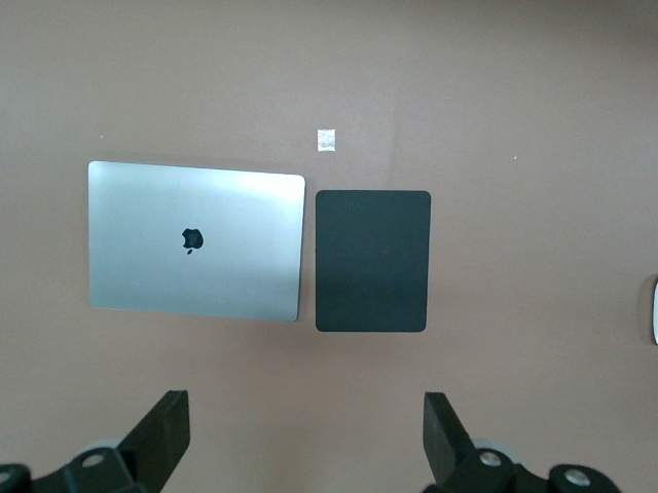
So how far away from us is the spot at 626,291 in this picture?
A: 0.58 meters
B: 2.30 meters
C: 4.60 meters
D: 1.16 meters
A
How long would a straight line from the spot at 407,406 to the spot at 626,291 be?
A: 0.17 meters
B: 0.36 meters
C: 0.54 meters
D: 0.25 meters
B
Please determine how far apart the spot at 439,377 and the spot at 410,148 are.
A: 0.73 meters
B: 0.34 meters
B
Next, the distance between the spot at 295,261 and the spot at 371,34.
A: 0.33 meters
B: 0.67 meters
A
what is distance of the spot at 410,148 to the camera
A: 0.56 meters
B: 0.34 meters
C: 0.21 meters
A
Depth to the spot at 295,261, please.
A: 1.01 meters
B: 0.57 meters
B
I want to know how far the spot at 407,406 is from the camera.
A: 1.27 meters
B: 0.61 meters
B
